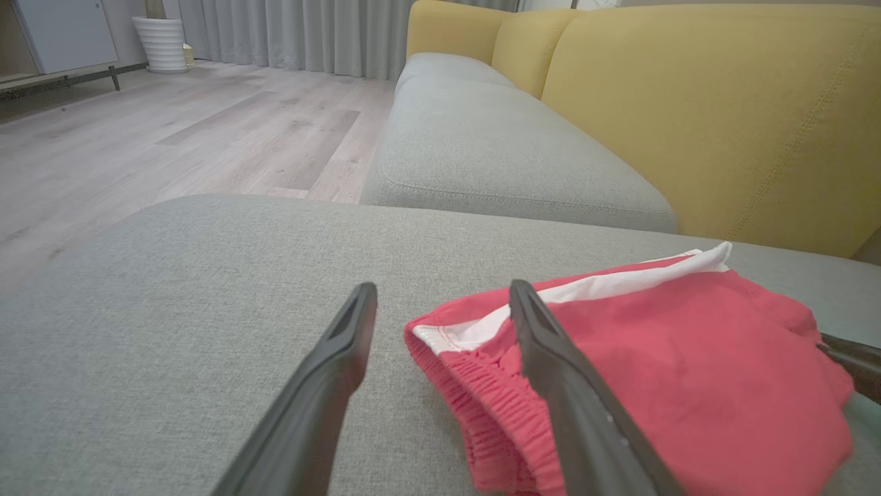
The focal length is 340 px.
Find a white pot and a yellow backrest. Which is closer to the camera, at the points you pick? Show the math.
White pot: pixel (162, 41), depth ≈ 239.5 cm
Yellow backrest: pixel (723, 116), depth ≈ 56.1 cm
Comparison: 56.1 < 239.5
Answer: yellow backrest
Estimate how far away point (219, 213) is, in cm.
33.3
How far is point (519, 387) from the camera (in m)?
0.136
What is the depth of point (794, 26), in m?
0.470
